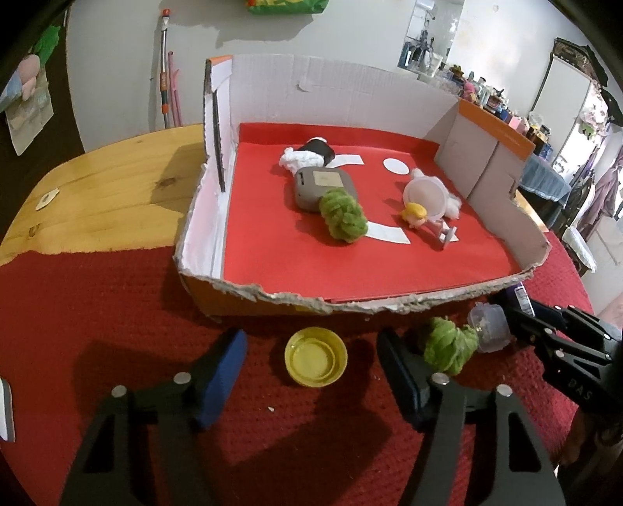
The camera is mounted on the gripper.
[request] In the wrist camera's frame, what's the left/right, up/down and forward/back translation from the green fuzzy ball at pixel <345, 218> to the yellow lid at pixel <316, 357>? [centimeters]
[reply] Left by 1.9 centimeters, down by 7.7 centimeters, back by 3.1 centimeters.
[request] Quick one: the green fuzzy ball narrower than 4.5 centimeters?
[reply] Yes.
